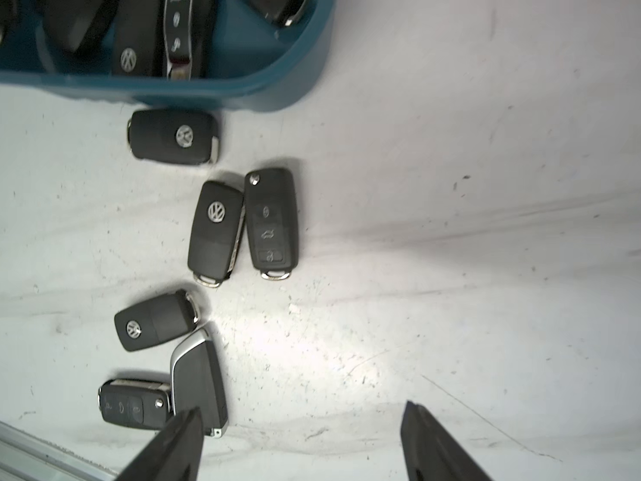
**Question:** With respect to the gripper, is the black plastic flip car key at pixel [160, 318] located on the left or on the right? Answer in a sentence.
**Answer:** To grasp the black plastic flip car key at pixel [160, 318], the jaws have to slide left.

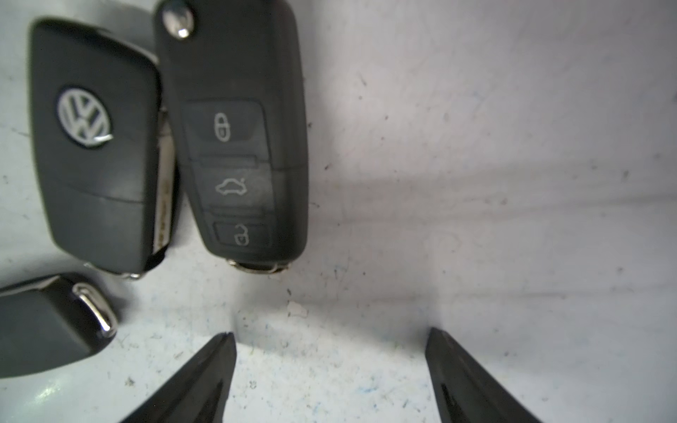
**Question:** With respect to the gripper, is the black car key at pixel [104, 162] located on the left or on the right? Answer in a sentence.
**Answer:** To grasp the black car key at pixel [104, 162], the jaws have to slide left.

